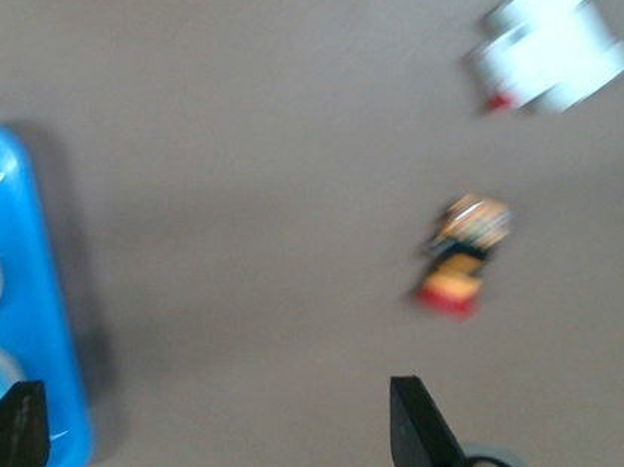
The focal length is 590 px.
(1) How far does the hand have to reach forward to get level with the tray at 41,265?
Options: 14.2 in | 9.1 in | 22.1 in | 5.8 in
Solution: 9.1 in
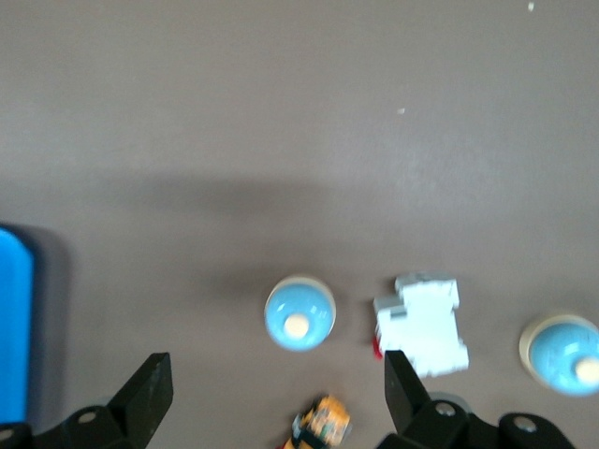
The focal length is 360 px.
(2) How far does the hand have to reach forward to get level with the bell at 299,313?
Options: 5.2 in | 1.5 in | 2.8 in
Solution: 5.2 in
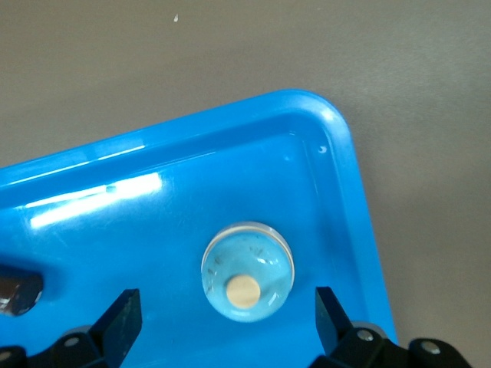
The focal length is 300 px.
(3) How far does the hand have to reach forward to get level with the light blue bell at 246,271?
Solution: 0.6 in.
